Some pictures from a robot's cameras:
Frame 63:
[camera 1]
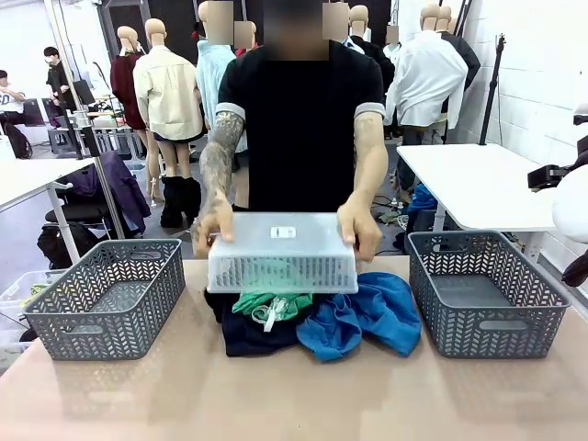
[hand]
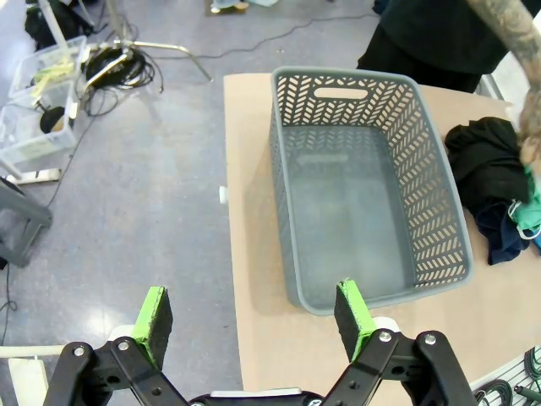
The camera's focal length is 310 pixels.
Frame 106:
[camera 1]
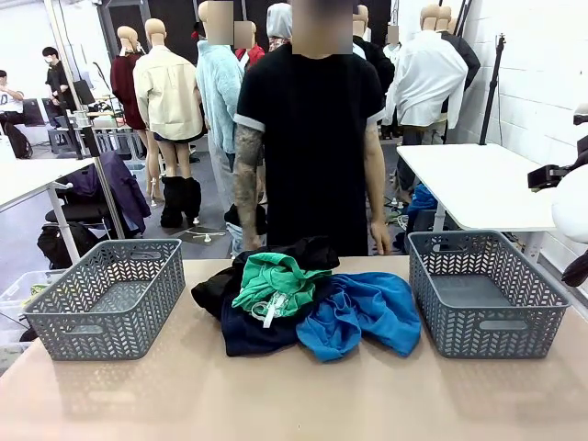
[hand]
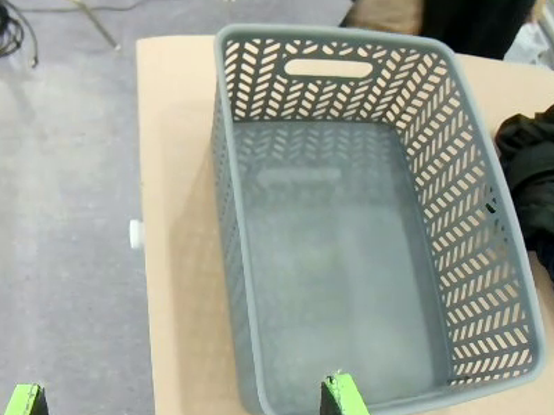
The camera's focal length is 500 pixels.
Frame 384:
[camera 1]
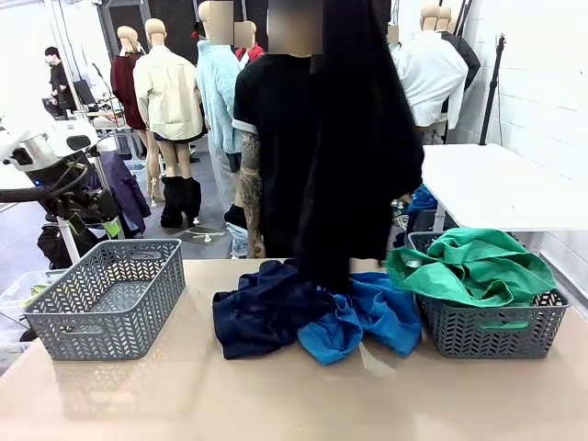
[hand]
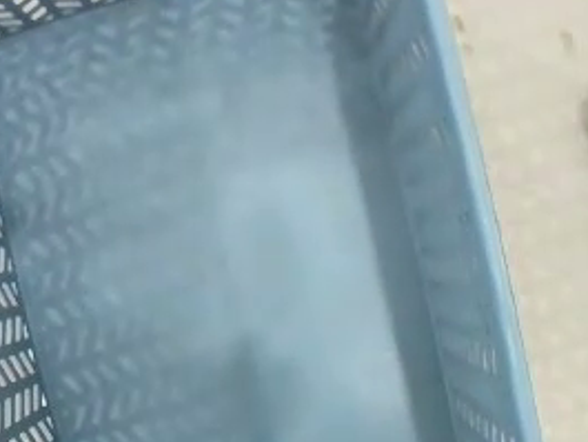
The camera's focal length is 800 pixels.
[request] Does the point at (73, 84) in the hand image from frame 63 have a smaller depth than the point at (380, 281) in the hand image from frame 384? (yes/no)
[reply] No
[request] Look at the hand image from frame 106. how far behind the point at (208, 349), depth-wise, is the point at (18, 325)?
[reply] 73.6 cm
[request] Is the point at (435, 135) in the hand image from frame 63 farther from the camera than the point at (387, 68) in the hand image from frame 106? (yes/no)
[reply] No
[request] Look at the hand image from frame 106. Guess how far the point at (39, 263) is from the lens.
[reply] 121.8 cm
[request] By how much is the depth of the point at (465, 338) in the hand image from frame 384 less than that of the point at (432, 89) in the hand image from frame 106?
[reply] 13.7 cm
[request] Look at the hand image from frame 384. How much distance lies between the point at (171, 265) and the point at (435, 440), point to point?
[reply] 15.9 cm
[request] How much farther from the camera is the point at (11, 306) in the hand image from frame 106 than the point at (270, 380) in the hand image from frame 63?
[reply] 79.5 cm
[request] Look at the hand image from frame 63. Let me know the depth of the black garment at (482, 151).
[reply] 41.7 cm
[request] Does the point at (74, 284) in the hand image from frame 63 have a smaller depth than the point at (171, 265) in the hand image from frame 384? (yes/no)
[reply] No
